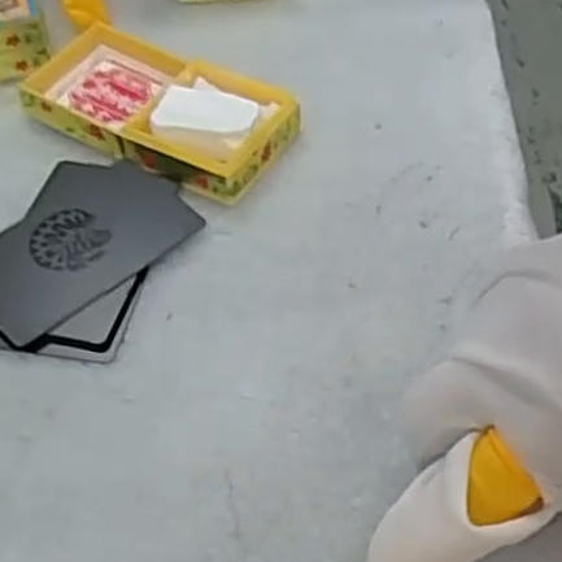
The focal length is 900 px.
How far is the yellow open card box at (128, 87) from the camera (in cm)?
37.6
